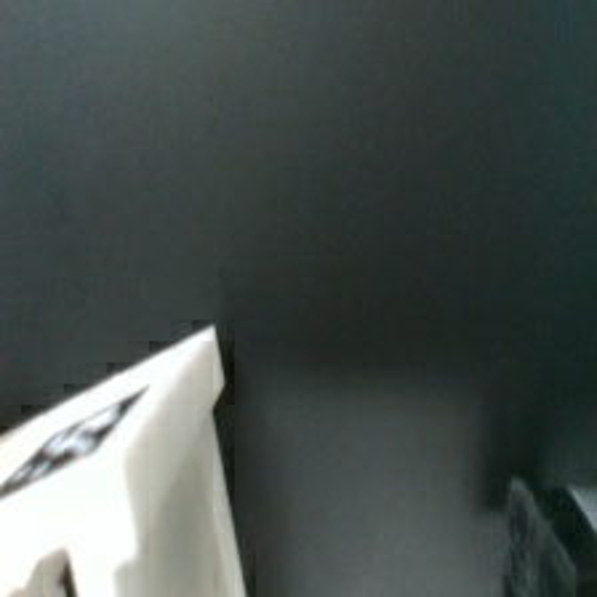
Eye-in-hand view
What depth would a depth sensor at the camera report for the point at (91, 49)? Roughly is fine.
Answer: 93mm
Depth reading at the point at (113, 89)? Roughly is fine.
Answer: 94mm
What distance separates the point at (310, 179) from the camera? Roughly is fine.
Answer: 93mm
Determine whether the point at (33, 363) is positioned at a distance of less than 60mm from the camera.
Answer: no
